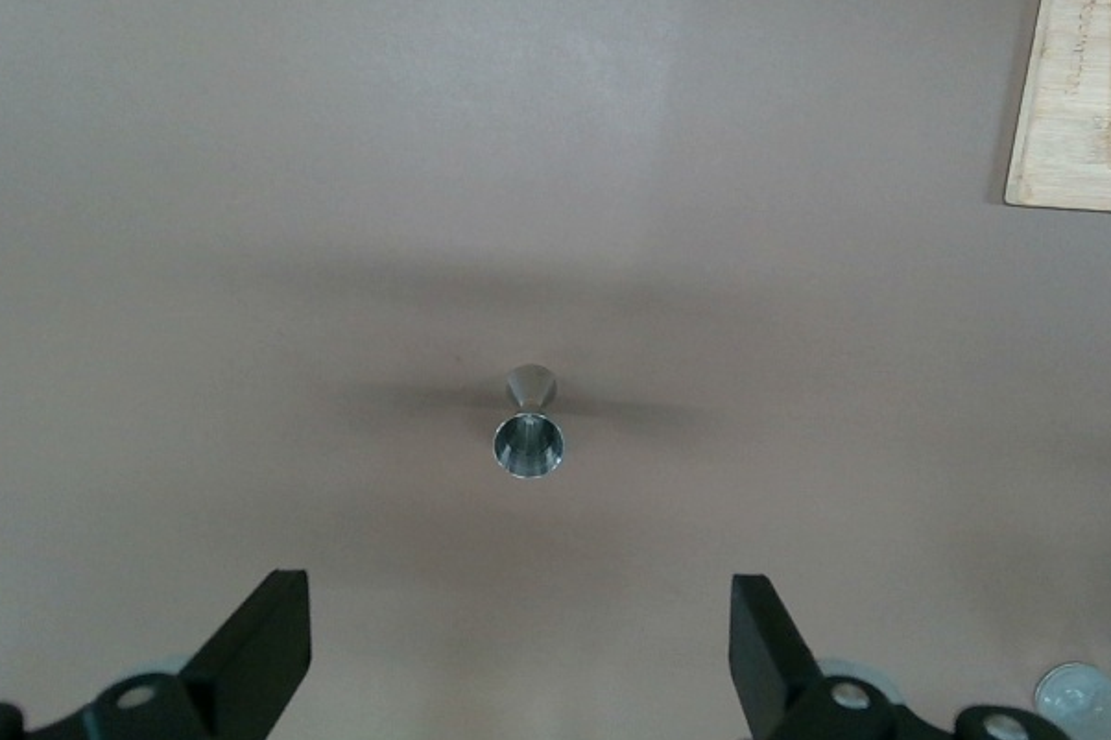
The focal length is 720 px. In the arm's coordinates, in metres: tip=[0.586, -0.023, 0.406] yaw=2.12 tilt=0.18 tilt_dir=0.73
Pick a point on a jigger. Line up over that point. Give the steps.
Jigger: pixel (523, 436)
Going straight down, the gripper lands at: (537, 256)
Offset right in the image ≈ -0.013 m
Offset up in the image ≈ -0.115 m
Image right, in the arm's axes = (cos(yaw), sin(yaw)) = (cos(2.12), sin(2.12)) = (-0.522, 0.853)
Image up, in the arm's axes = (-sin(yaw), cos(yaw)) = (-0.853, -0.522)
Move = offset right · image right + offset up · image up = -0.013 · (-0.522, 0.853) + (-0.115) · (-0.853, -0.522) = (0.105, 0.049) m
New position = tip + move = (0.586, -0.023) + (0.105, 0.049) = (0.691, 0.026) m
Distance to move = √(0.105² + 0.049²) = 0.116 m
Lined up already (within 0.02 m)? 0.116 ≥ 0.02, so no
